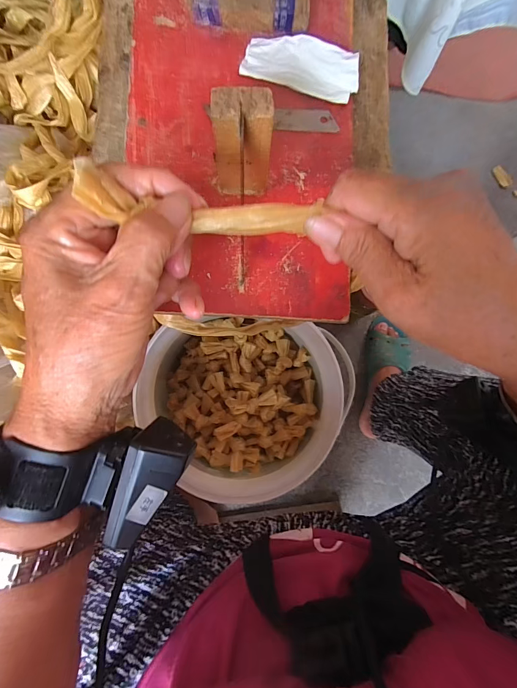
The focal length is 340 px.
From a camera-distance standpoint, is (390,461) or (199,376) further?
(390,461)

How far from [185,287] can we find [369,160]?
0.191m

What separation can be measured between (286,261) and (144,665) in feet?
1.162

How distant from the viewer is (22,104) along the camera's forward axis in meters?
0.634

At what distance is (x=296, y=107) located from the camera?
0.260m

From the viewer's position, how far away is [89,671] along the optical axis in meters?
0.291

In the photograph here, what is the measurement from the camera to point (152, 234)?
0.140 meters

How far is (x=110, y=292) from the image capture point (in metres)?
0.139

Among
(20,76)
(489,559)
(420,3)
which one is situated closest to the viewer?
(489,559)

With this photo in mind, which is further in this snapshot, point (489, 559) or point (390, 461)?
point (390, 461)

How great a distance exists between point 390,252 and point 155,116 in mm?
211

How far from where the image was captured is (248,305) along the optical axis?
24.8 centimetres

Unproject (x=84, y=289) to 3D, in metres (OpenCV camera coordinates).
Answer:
(-0.073, -0.023, 0.143)

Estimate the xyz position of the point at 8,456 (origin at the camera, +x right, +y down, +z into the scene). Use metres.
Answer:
(-0.109, 0.049, 0.148)

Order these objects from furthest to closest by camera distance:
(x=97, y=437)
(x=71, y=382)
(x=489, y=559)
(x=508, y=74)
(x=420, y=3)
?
(x=508, y=74), (x=420, y=3), (x=489, y=559), (x=97, y=437), (x=71, y=382)

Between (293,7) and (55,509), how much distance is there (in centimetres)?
35.2

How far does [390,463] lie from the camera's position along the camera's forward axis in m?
0.680

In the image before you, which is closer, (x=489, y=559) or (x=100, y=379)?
(x=100, y=379)

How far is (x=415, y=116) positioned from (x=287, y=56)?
654 mm

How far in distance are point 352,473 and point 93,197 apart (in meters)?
0.676

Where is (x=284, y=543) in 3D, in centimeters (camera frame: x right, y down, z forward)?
(2.3, 18.0, 30.8)

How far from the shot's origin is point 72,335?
140 mm

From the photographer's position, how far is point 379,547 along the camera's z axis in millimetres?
280
